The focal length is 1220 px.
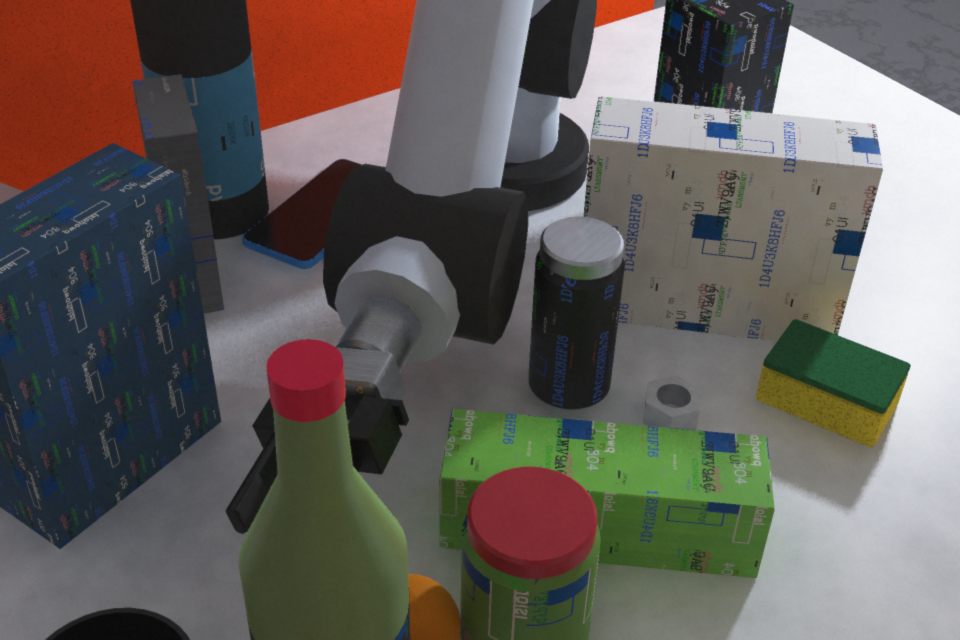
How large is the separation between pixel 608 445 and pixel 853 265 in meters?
0.261

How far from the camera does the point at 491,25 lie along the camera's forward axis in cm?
83.4

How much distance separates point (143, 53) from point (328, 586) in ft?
1.887

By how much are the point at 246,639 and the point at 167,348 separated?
19.4 cm

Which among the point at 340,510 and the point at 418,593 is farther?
the point at 418,593

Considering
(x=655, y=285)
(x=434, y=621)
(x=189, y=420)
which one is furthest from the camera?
(x=655, y=285)

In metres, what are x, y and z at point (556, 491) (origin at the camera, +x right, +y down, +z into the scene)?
(0.043, 0.096, 0.683)

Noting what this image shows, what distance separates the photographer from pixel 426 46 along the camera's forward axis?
83.9 cm

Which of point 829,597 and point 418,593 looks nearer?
point 418,593

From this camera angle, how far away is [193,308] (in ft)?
2.621

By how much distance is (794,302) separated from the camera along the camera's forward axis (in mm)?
928

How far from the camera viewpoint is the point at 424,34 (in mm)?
841

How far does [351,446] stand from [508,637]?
0.142 meters

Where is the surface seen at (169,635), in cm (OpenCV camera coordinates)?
(-16.3, 16.5, 63.8)

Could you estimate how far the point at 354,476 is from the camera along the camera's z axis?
0.519 m

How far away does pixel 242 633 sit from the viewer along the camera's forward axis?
73.7 centimetres

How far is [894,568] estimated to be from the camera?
0.785 m
